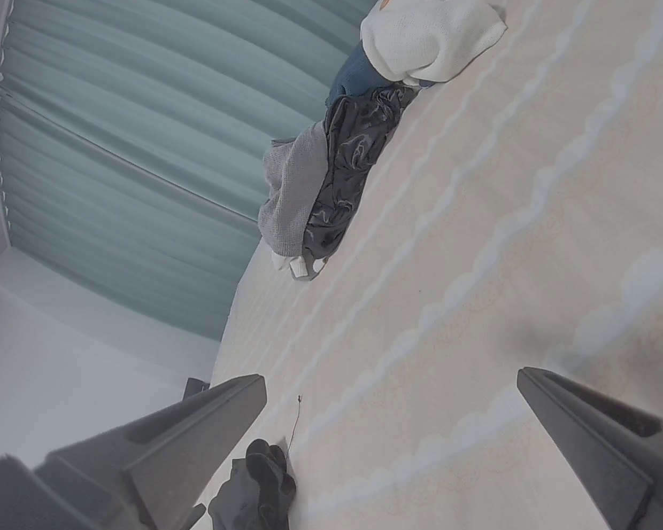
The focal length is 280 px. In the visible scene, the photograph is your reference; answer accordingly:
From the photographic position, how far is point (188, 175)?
166.3 cm

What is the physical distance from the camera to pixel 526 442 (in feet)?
0.297

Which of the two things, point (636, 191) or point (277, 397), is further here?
point (277, 397)

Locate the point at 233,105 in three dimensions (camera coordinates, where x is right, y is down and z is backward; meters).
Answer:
(-0.573, -0.862, -1.384)

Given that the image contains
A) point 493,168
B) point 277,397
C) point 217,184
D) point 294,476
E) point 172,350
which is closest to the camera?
point 493,168

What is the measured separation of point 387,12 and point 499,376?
378mm

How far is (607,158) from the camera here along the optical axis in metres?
0.087

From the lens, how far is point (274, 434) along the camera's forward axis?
0.369 meters

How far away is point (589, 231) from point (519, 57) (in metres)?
0.187

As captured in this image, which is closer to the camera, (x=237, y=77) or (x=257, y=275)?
(x=257, y=275)

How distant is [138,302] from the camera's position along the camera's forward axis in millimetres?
2472

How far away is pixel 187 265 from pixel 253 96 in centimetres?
141.3

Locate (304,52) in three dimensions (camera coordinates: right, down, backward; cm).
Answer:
(-18.1, -107.5, -119.9)

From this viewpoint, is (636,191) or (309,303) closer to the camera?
(636,191)

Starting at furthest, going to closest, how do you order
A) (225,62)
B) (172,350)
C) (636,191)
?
(172,350)
(225,62)
(636,191)

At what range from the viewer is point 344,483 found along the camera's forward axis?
0.638 ft

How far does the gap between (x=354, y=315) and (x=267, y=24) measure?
153.3 centimetres

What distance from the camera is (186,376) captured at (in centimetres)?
246.4

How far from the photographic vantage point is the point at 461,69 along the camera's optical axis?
0.804 feet

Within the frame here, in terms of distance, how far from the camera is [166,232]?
195.4 cm

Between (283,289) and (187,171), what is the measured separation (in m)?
1.475

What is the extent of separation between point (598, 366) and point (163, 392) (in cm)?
304.7

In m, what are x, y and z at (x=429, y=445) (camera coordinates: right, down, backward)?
(0.052, 0.106, -0.139)
